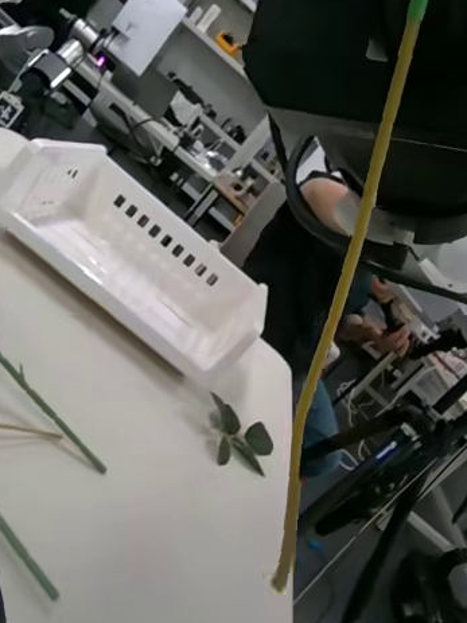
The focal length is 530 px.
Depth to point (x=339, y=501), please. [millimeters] 1214
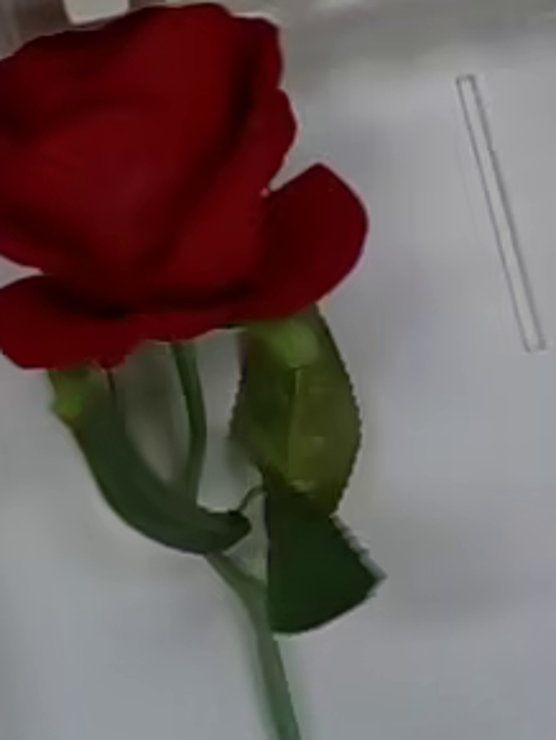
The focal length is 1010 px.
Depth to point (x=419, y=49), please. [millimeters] 263
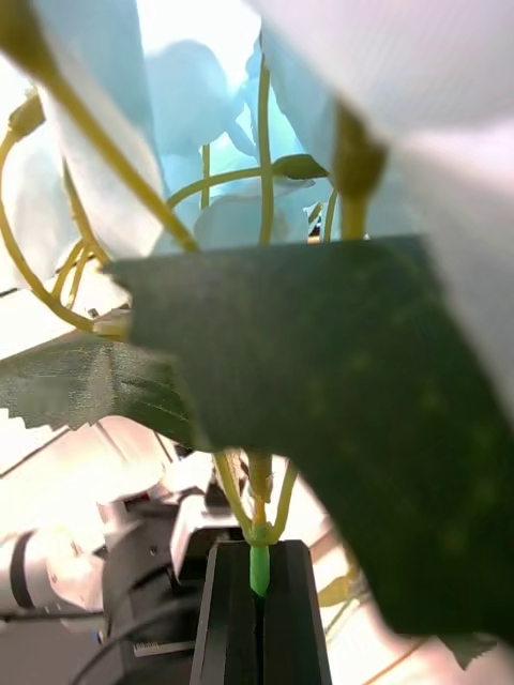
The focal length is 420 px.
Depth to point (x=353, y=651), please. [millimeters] 431
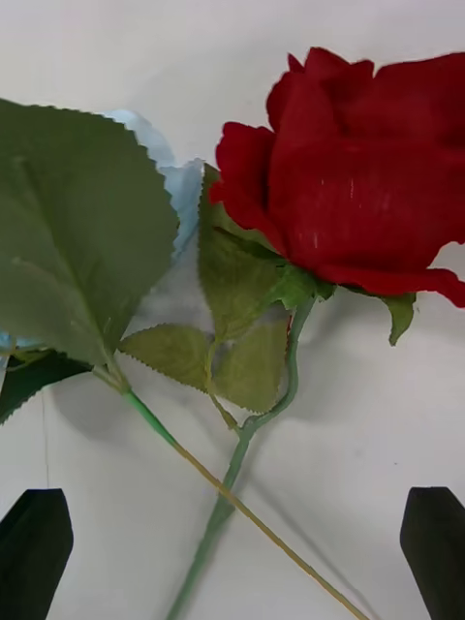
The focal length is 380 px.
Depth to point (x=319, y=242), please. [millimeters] 107
